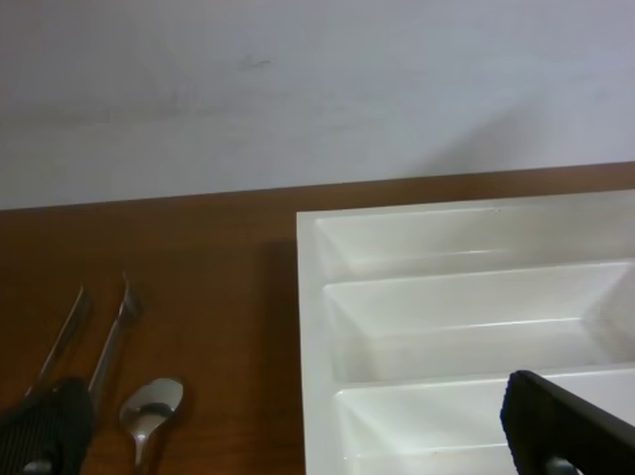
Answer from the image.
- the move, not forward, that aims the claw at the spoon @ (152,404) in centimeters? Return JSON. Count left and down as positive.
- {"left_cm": 10.4, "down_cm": 16.4}
